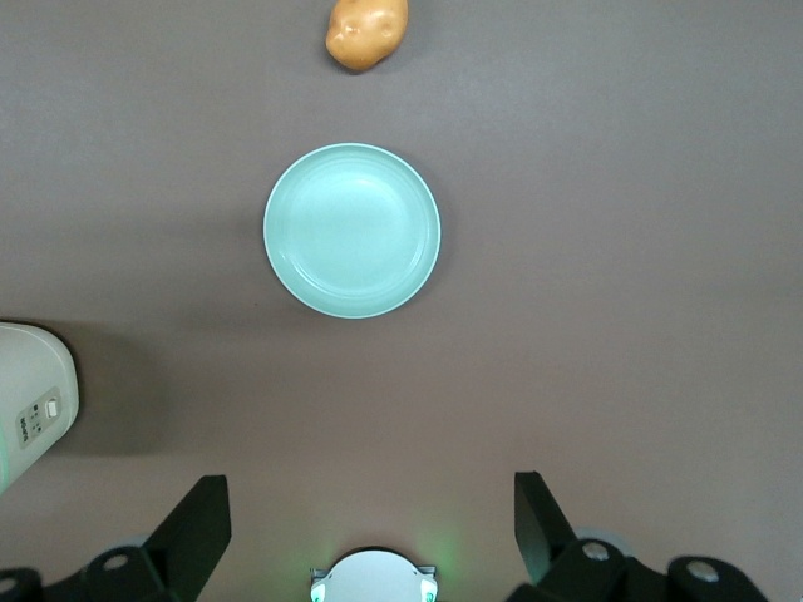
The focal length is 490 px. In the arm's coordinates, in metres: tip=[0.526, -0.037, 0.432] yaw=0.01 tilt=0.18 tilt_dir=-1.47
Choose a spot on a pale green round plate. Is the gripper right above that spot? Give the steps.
Pale green round plate: pixel (353, 222)
Going straight down, the gripper lands at: (393, 235)
Error right in the image: about -0.046 m
Error up in the image: about 0.015 m
Image right, in the arm's axes = (cos(yaw), sin(yaw)) = (cos(0.01), sin(0.01)) = (1.000, 0.010)
Image up, in the arm's axes = (-sin(yaw), cos(yaw)) = (-0.010, 1.000)
Move = error right * image right + error up * image up = -0.046 * (1.000, 0.010) + 0.015 * (-0.010, 1.000) = (-0.046, 0.015) m
Goal = tip + move = (0.526, -0.037) + (-0.046, 0.015) = (0.480, -0.022) m
Distance to move = sqrt((-0.046)^2 + 0.015^2) = 0.048 m
Lined up (within 0.02 m)? 0.048 >= 0.02, so no
